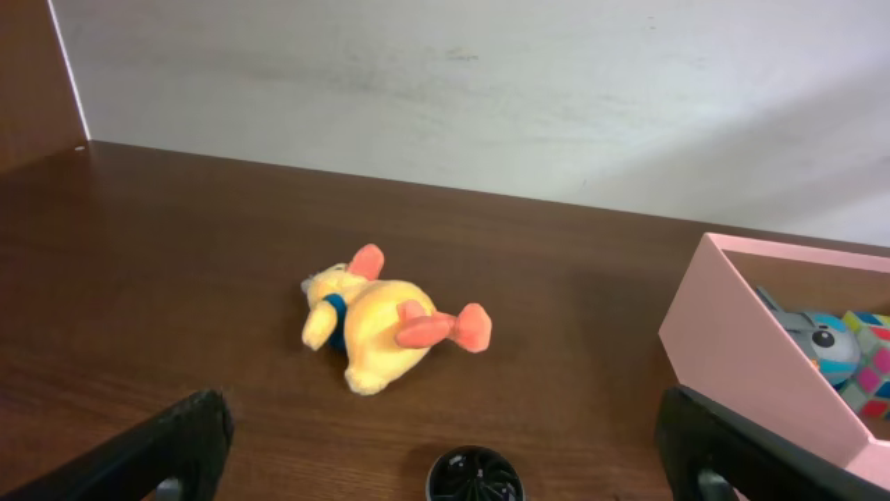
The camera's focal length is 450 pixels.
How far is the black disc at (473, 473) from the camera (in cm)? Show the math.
True span ≈ 4.7 cm
Edge pixels: (430, 473), (516, 473)
Span in the image = 516 - 430 = 86 px
Depth = focal length * true span / span in the image = 450 * 4.7 / 86 = 24.6 cm
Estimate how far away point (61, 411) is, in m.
0.277
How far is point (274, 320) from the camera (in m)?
0.367
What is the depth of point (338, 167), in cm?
63.7
